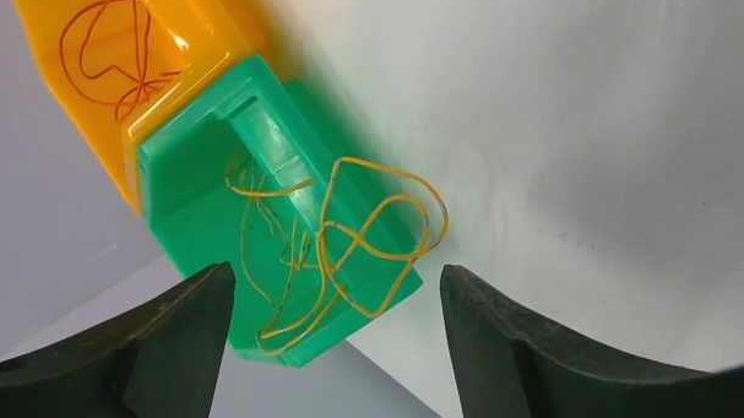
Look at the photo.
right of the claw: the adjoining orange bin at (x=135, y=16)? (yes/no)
no
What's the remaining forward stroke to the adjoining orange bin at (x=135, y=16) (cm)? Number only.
20.1
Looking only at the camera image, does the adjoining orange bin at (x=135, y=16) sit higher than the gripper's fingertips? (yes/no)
yes
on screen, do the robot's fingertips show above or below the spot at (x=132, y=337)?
above
